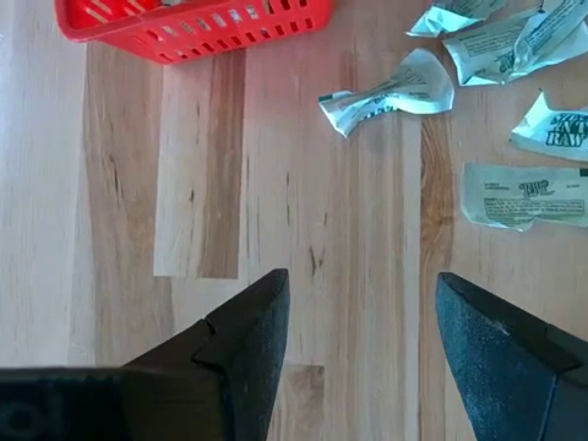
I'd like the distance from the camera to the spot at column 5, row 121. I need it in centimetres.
22.7
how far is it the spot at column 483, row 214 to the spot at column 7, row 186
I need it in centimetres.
24.4
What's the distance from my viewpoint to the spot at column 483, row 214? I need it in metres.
0.176
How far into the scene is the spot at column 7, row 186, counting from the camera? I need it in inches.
8.8
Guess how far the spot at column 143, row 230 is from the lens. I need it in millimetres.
208
